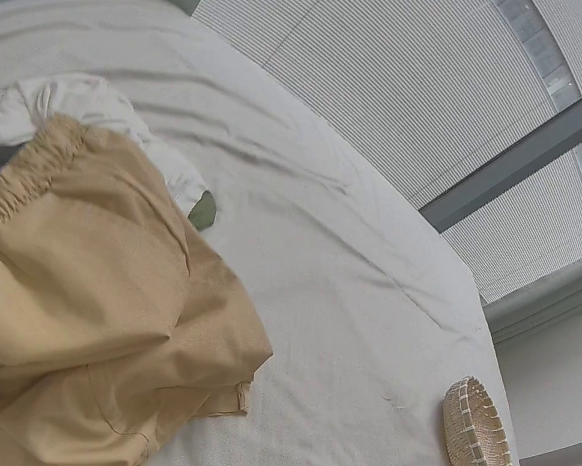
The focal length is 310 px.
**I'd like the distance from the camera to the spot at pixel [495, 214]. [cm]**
roughly 136.3 centimetres

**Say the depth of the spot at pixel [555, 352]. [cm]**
roughly 145.3 centimetres

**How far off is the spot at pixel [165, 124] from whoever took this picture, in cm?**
roughly 50.4 centimetres

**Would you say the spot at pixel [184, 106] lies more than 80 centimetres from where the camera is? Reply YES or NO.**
NO

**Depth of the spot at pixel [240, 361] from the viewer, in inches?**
roughly 8.8 inches

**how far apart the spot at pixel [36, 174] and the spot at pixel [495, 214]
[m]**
roughly 1.647 metres

